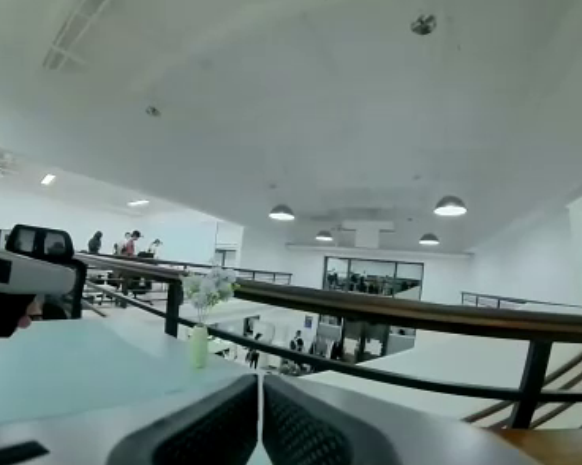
1. Less than 9.7 metres between the lens and point <158, 187>?
a: No
b: Yes
b
2. Estimate how far from the lens point <280, 336> is.
a: 4.12 metres
b: 7.31 metres
b
3. Find the depth of point <464, 389>.
a: 0.52 metres
b: 0.18 metres
c: 0.31 metres
d: 0.11 metres
a
4. What's the depth to point <120, 179>?
a: 1.72 metres
b: 3.41 metres
c: 6.78 metres
d: 13.46 metres
b
5. Camera distance of point <173, 241>?
a: 10.85 metres
b: 6.02 metres
c: 1.85 metres
d: 3.34 metres
b
6. how far is it point <158, 187> to point <435, 97>
a: 16.68 metres
b: 4.62 metres
c: 2.43 metres
d: 8.78 metres
b
7. depth of point <435, 97>
a: 2.74 metres
b: 1.65 metres
c: 4.56 metres
d: 0.99 metres
a
8. I need the actual distance from point <173, 241> to point <120, 179>, not the on-screen one.
a: 2.87 metres
b: 5.15 metres
a
